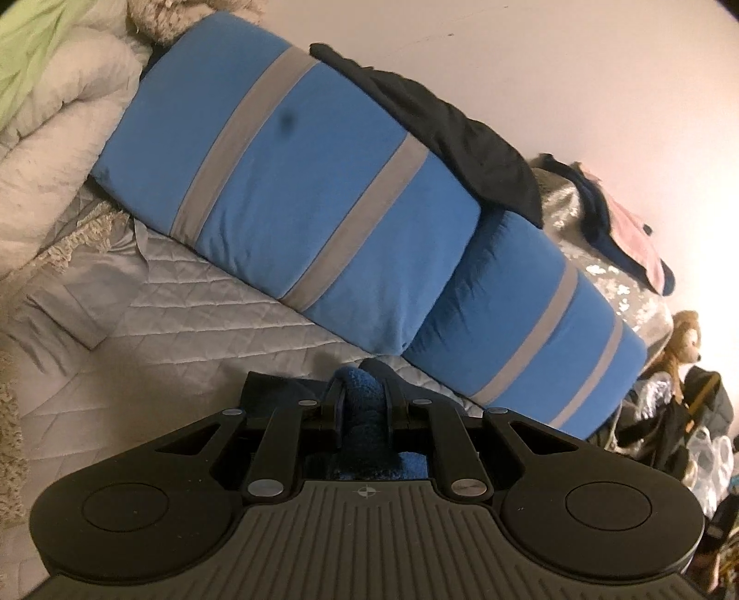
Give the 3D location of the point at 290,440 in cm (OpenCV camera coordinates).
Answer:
(-1.9, 3.2, 7.8)

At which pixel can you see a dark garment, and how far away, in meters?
(444, 125), 0.462 meters

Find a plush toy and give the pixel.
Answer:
(688, 342)

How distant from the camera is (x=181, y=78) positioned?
31.6 centimetres

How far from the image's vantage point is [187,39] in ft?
0.993

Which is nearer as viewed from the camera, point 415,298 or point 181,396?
point 181,396

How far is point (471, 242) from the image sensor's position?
542 millimetres

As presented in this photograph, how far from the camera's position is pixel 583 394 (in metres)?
0.627

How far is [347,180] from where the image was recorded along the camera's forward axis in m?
0.428

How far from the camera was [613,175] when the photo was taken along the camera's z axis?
2.281 ft

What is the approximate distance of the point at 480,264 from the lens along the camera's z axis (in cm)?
52.7

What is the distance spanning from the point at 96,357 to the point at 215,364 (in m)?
0.145

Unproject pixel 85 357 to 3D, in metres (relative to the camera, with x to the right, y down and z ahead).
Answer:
(-0.292, 0.051, 0.263)

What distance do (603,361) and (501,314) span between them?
310 millimetres

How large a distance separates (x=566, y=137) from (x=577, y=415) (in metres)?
0.664

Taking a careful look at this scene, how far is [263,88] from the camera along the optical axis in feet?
1.158

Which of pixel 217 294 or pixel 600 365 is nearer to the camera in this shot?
pixel 217 294

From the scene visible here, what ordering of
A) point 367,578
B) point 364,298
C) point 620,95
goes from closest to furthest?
1. point 367,578
2. point 364,298
3. point 620,95

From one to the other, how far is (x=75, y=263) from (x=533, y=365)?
740 millimetres
